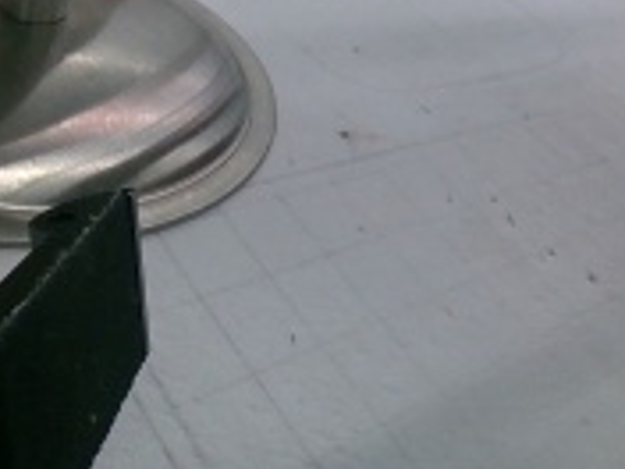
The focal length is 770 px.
**Please report the distance between the lens and the spot at 303,374. I need it in cm. Round it.**
Roughly 18 cm

**The spot at 261,449 further away than the spot at 431,133?**
No

**Which sits further from the lens, the spot at 612,261 or the spot at 498,460?**
The spot at 612,261

**Distance of the spot at 129,282 from camera < 4 cm?**
No

**I need the actual distance from the spot at 431,133 to the spot at 612,261, not the on-screen one. I need it in cm. Round it.**
Roughly 8 cm

**Given 58 cm, is the spot at 427,55 nearer the camera than that?**
Yes

